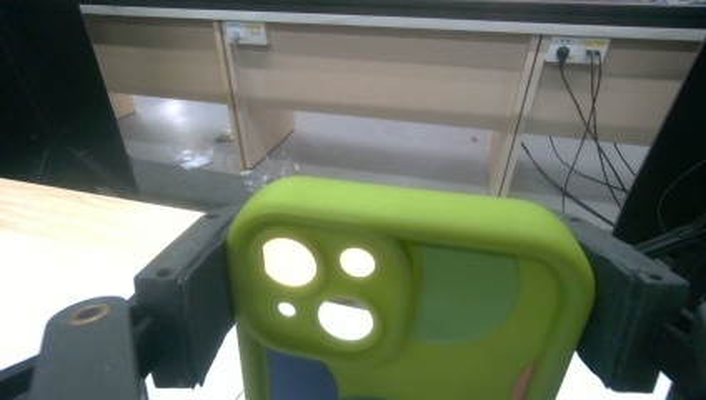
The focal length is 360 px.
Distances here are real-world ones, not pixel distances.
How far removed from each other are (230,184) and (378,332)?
1695 mm

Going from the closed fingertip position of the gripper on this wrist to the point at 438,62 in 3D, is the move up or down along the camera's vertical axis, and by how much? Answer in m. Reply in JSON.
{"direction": "up", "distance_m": 0.519}

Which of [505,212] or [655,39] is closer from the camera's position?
[505,212]

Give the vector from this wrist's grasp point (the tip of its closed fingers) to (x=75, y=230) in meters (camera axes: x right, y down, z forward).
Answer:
(-0.283, 0.024, 0.243)

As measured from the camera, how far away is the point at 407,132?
7.244 ft

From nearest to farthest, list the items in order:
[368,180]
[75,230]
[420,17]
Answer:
[75,230] → [420,17] → [368,180]

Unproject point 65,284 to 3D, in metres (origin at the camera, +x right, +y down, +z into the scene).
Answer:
(-0.223, 0.065, 0.278)

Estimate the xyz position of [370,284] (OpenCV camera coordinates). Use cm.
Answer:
(0.4, 1.8, 7.6)

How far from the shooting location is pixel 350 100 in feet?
4.95

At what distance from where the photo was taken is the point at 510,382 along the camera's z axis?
79mm

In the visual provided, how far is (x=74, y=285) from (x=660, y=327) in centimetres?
34.6

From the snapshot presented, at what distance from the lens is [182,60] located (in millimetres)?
1562

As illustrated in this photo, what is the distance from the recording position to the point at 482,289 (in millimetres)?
74

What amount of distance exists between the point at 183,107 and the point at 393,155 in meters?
1.58

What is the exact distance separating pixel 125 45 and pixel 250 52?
59.5 centimetres

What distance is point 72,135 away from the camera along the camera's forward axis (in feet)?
4.09

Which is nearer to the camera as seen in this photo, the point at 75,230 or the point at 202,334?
the point at 202,334

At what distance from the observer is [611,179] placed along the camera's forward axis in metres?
1.36

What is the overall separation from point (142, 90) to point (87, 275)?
171.8 cm

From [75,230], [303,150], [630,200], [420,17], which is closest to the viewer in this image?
[75,230]

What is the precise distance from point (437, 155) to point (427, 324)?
1937 mm

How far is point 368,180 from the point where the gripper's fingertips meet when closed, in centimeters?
161.4

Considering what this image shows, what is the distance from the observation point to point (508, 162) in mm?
1483

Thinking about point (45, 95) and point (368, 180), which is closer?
point (45, 95)

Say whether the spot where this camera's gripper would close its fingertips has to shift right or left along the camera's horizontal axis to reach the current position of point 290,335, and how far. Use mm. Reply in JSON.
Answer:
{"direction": "left", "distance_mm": 23}

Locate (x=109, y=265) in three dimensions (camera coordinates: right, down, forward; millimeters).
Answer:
(-202, 54, 297)

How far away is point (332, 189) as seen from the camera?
8.1 centimetres
